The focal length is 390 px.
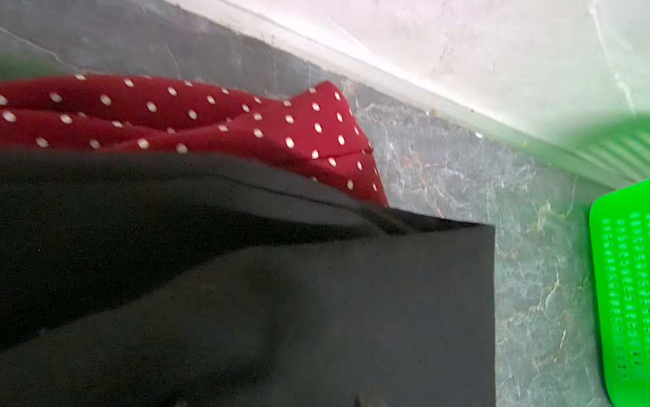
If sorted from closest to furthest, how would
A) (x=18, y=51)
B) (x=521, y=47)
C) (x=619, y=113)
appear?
(x=18, y=51) < (x=521, y=47) < (x=619, y=113)

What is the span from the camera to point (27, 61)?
0.500ft

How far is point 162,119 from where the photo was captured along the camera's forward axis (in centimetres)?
15.2

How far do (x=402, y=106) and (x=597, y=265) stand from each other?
10.32 inches

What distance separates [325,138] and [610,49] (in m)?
0.24

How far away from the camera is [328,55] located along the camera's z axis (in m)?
0.26

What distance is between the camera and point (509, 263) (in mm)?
338

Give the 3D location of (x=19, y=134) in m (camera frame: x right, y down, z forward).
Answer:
(-0.103, -0.022, 0.119)

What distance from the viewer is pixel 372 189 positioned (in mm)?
178

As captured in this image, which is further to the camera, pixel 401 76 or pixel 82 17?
pixel 401 76

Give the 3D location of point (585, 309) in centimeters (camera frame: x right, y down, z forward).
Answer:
(23.5, 9.1, 39.9)

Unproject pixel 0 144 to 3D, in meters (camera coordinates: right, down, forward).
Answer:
(-0.107, -0.018, 0.116)

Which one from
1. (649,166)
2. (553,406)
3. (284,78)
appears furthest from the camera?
(649,166)

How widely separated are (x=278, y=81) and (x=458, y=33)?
0.404ft

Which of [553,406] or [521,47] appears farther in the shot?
[553,406]

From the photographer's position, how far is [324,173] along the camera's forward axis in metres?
0.16

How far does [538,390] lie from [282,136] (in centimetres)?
30.1

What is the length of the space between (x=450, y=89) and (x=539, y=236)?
0.490ft

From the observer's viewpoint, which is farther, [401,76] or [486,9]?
[401,76]

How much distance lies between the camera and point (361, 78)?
0.897 ft

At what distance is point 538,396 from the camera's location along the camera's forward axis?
32.8cm

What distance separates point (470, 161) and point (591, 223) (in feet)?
0.59

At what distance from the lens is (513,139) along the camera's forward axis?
378 mm
